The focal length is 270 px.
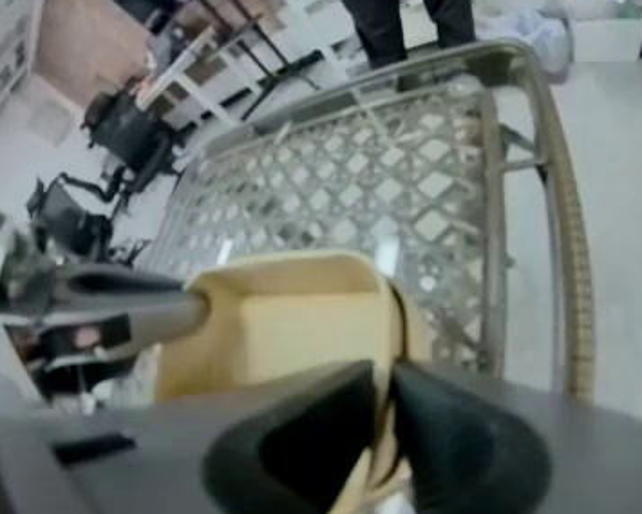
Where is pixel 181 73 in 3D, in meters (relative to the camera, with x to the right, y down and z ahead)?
(-1.107, -1.317, 1.739)

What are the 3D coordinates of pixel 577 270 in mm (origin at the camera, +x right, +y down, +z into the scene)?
(137, 11, 107)

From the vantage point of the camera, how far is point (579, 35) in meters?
0.523

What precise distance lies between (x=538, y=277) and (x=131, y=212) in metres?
4.381

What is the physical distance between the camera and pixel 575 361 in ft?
0.321

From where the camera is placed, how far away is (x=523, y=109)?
73.4cm

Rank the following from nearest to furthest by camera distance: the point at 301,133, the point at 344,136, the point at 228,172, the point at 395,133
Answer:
the point at 395,133, the point at 344,136, the point at 301,133, the point at 228,172

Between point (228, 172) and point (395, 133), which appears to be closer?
point (395, 133)

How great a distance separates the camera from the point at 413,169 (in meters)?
0.217

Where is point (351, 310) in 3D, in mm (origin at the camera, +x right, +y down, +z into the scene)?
(16, 30, 150)

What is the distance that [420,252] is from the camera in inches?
7.57

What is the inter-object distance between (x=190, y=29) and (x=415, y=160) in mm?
2794

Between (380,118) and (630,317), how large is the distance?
2.616 ft

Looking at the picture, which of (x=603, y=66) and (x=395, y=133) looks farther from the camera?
(x=603, y=66)

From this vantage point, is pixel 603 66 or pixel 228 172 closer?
pixel 228 172

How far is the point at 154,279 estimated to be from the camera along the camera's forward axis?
182 millimetres

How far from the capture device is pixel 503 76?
7.80 inches

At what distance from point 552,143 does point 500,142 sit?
4.5cm

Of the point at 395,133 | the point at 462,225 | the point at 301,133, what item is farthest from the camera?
the point at 301,133

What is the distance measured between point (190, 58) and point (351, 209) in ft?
7.790

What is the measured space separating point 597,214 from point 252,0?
2.497 meters

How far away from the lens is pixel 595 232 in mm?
521

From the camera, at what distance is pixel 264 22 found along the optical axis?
1729 mm
